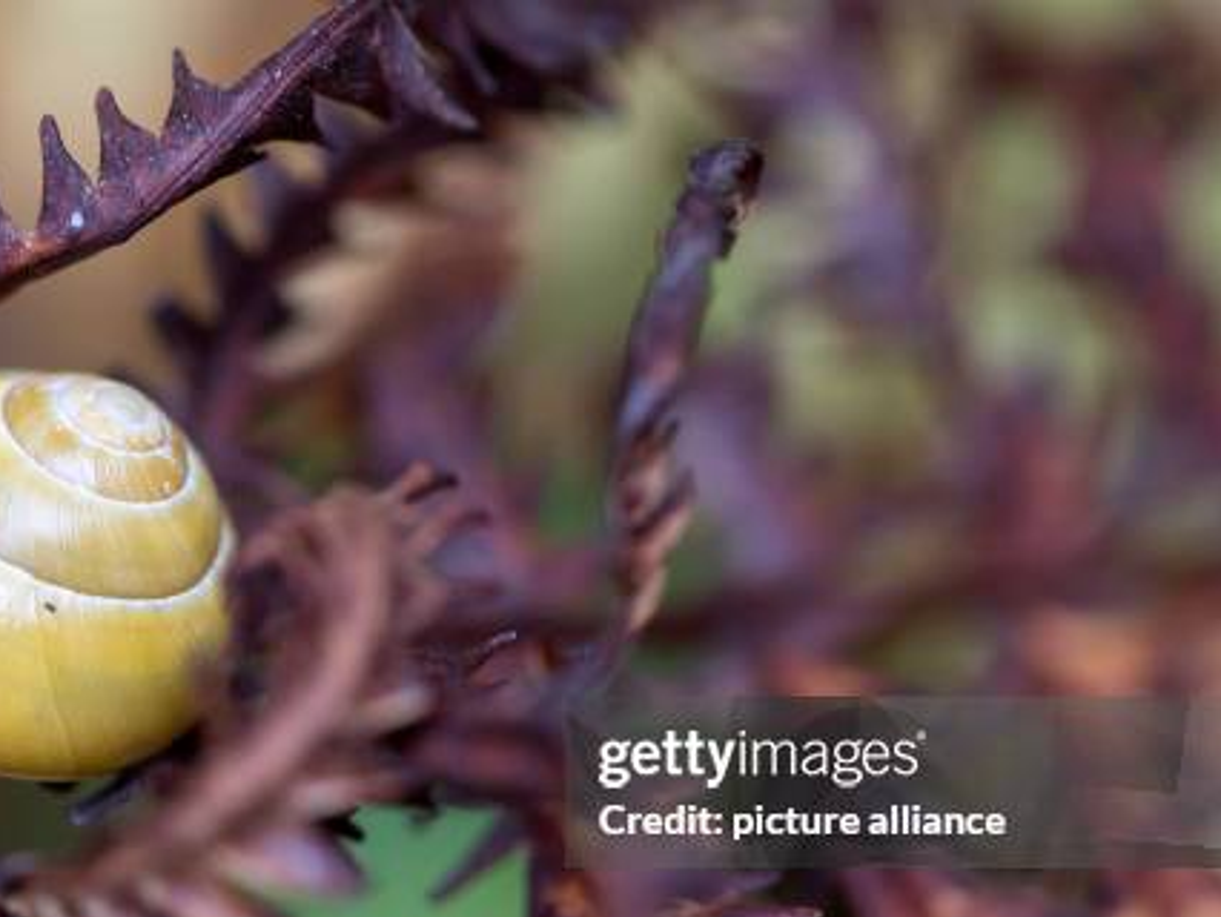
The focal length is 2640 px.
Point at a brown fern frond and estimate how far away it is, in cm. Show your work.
Position in the image: (669, 373)
Edge pixels: (623, 631), (715, 150)
Size in the image = √((715 - 623)² + (631 - 150)²) = 490 px
Actual size ≈ 2.2 cm
Distance = focal length · actual size / size in the image = 2640 · 2.2 / 490 = 11.9 cm
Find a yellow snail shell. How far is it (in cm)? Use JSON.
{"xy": [12, 580], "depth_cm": 11.8}
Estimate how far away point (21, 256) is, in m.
0.12
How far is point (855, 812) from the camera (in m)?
0.14
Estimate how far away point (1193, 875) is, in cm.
14.2
